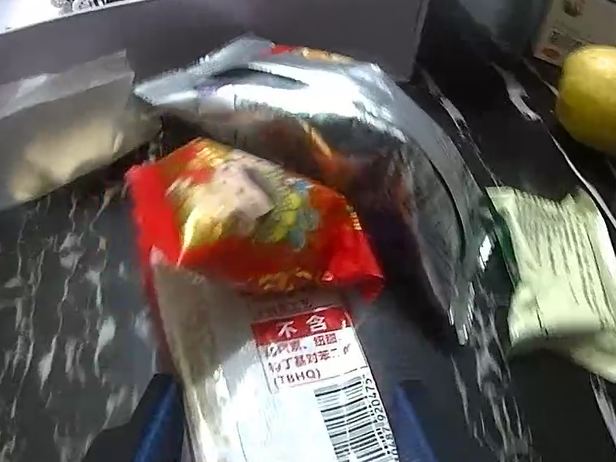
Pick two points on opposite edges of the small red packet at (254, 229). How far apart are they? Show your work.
True size ≈ 3.1 cm
Endpoints: (236, 287), (276, 166)
Size in pixels = sqrt((276 - 236)^2 + (287 - 166)^2) = 127 px
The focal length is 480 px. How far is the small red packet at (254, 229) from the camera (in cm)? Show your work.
Depth = focal length * true size / size in pixels = 480 * 3.1 / 127 = 11.7 cm
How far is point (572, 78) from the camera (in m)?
0.184
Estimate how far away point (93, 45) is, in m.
0.163
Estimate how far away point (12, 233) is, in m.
0.160
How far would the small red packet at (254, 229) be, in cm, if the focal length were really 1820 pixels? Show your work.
Depth = focal length * true size / size in pixels = 1820 * 3.1 / 127 = 44.4 cm
